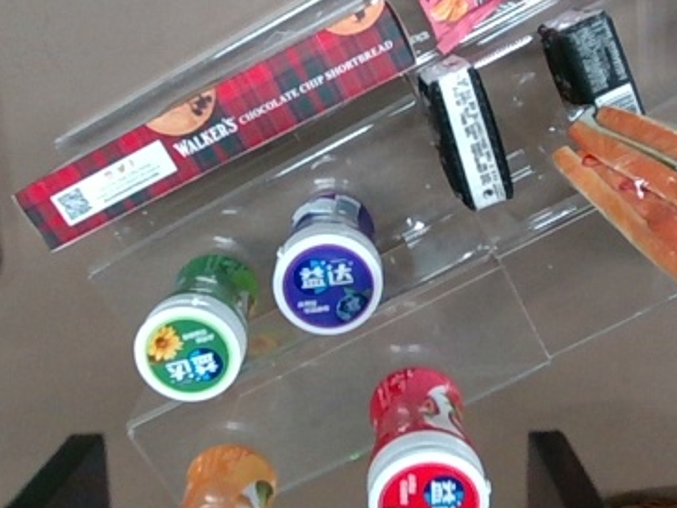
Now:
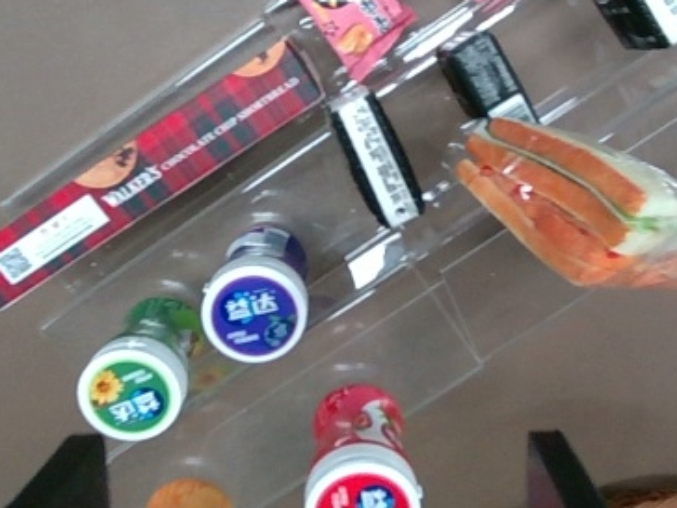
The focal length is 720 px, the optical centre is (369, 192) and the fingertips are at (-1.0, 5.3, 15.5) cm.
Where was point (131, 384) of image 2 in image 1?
[191, 343]
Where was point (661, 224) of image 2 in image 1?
out of view
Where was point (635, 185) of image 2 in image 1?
out of view
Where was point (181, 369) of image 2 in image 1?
[242, 332]
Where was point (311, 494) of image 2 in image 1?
[377, 479]
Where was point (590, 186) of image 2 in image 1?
out of view
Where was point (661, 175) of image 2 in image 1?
out of view
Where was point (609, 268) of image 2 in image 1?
out of view
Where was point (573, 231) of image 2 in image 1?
out of view
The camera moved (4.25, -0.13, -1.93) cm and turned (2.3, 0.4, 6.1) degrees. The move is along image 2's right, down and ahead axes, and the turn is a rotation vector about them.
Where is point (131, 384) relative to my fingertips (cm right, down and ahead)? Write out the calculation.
Same point in image 1: (191, 343)
Lens distortion: small
Without the rotation = (191, 343) rotated by (-2.3, -0.4, -6.1) degrees = (203, 392)
Shift in x = 203 − 131 = 72 px
Pixels from centre = 203 − 369 = -166 px
Depth = (focal length × move right − pixels from centre × move ahead) / shift = (720 × 4.25 − (-166) × (-1.93)) / 72 = (3060 − 320.38) / 72 = 2739.62 / 72 = 38.1 cm
Right of the camera = (x − centre x) × depth / focal length = (131 − 369) × 38.1 / 720 = -12.6 cm
Down from the camera = (y − centre y) × depth / focal length = (384 − 192) × 38.1 / 720 = 10.2 cm
From the fingertips = (right, down, depth) − fingertips = (-12.6, 10.2, 38.1) − (-1.0, 5.3, 15.5) = (-11.6, 4.9, 22.6) cm
Between the fingers? no
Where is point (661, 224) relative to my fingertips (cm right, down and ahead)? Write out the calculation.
Same point in image 1: out of view, so can't triangulate
Depth by eye ≈ 29.0 cm
Right of the camera = (x − centre x) × depth / focal length = (661 − 369) × 29.0 / 720 = 11.8 cm
Down from the camera = (y − centre y) × depth / focal length = (224 − 192) × 29.0 / 720 = 1.3 cm
From the fingertips = (right, down, depth) − fingertips = (11.8, 1.3, 29.0) − (-1.0, 5.3, 15.5) = (12.8, -4.0, 13.5) cm
Between the fingers? no
